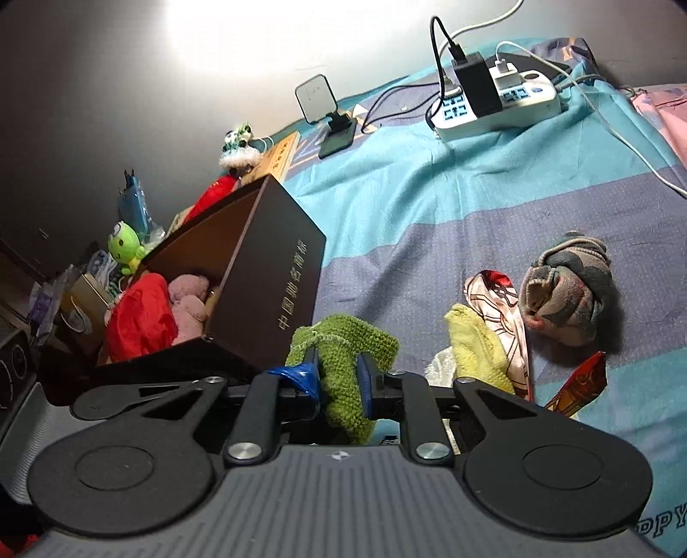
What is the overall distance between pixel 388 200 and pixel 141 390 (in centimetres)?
31.2

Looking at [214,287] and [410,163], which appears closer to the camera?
[410,163]

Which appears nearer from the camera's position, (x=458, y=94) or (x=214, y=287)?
(x=458, y=94)

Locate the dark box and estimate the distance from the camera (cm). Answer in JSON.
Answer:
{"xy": [275, 262], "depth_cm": 30.0}

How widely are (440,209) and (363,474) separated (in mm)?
296

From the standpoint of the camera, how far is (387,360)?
0.489ft

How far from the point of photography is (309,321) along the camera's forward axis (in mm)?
324

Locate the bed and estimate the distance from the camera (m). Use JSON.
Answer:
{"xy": [387, 241], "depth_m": 0.330}

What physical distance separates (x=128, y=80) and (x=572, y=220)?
0.945m

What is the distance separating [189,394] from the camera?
3.13 inches

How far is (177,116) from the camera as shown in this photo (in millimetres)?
661

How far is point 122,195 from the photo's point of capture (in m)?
0.828

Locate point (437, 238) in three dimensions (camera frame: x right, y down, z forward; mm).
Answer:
(90, -41, 294)

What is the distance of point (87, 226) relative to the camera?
1.070 meters

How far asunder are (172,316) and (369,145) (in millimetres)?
381

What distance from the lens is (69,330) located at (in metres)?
0.779

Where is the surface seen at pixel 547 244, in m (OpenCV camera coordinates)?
(0.167, -0.030, 0.222)

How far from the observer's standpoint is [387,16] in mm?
439
